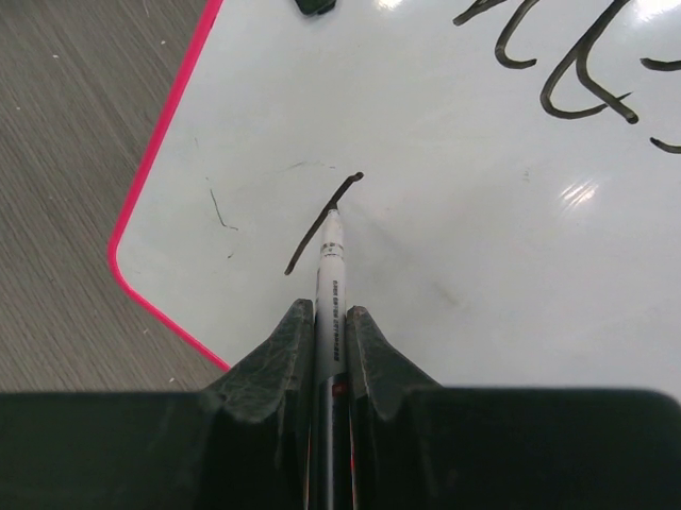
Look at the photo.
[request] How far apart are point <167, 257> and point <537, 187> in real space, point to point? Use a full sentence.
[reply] The direct distance between point <167, 257> and point <537, 187> works out to 187 mm.
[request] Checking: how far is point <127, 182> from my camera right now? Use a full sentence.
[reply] Point <127, 182> lies at roughly 311 mm from the camera.
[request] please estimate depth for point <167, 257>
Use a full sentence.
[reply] The camera is separated from point <167, 257> by 250 mm.
